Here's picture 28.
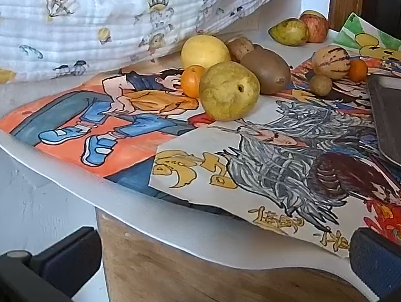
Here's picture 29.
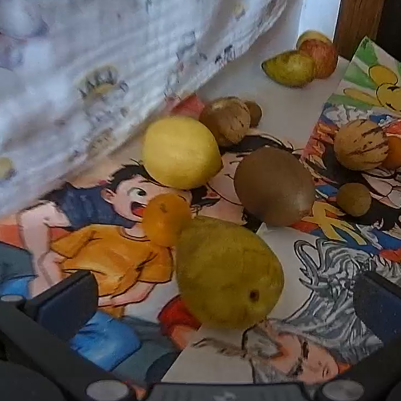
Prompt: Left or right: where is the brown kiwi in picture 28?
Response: Right.

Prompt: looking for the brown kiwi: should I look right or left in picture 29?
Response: Right.

